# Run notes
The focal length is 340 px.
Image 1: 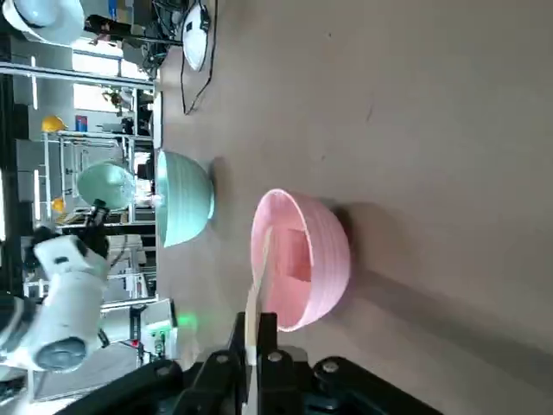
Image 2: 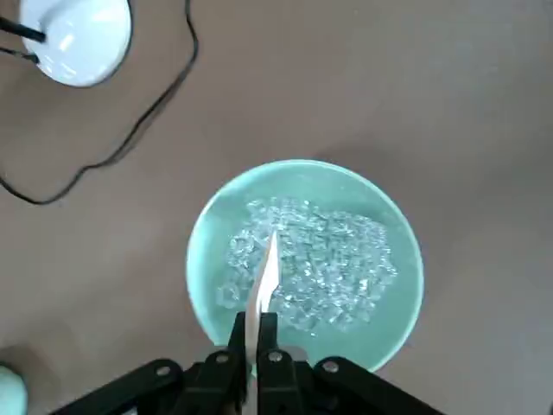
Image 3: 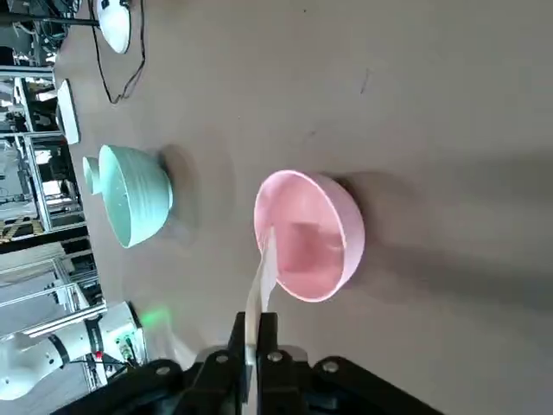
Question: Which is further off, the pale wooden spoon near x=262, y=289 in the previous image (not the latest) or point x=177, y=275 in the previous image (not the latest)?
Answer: point x=177, y=275 in the previous image (not the latest)

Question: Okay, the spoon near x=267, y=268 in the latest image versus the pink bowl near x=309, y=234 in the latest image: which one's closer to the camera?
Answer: The spoon is closest.

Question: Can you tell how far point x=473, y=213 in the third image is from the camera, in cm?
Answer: It's roughly 23.1 cm from the lens.

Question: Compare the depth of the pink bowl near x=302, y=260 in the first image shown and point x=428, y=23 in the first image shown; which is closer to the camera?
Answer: Point x=428, y=23 in the first image shown is the nearer one.

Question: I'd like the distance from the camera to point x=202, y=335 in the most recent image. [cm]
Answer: Point x=202, y=335 in the most recent image sits about 69.1 cm away.

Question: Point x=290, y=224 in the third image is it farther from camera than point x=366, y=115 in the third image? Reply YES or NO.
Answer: YES

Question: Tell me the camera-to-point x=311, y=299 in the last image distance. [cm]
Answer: I'd estimate 29.7 cm.

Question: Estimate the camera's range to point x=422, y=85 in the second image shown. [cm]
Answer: 33.3 cm, roughly.

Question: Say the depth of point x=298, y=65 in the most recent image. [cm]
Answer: Roughly 33.2 cm from the viewpoint.

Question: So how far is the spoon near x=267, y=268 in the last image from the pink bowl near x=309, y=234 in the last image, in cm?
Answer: Just about 17.1 cm.

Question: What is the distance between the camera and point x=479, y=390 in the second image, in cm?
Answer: Maybe 35.9 cm.

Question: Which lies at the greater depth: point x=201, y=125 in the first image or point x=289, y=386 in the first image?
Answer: I'd go with point x=201, y=125 in the first image.

